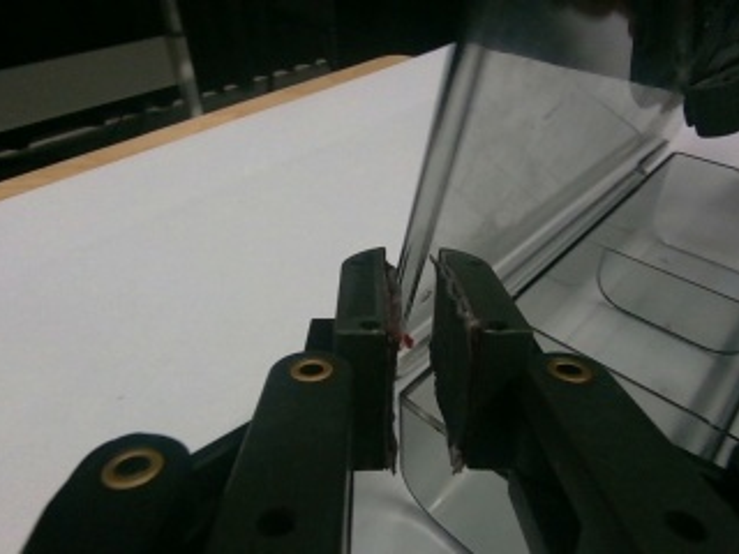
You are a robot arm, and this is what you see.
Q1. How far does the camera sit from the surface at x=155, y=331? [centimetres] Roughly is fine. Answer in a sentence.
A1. The distance between the lens and the surface at x=155, y=331 is 20 centimeters.

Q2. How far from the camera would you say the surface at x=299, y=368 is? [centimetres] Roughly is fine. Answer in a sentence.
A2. The range from the camera to the surface at x=299, y=368 is 7 centimeters.

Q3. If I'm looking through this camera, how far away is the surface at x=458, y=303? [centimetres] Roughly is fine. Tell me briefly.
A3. The surface at x=458, y=303 is at a depth of 9 centimeters.

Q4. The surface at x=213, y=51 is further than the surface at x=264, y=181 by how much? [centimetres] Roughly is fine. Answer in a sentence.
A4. The additional distance from the camera to the surface at x=213, y=51, beyond the surface at x=264, y=181, is 155 centimeters.

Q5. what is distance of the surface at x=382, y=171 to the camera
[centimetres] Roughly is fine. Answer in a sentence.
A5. The surface at x=382, y=171 lies at roughly 30 centimeters from the camera.

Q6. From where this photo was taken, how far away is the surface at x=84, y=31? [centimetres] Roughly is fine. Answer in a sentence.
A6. The distance between the lens and the surface at x=84, y=31 is 153 centimeters.

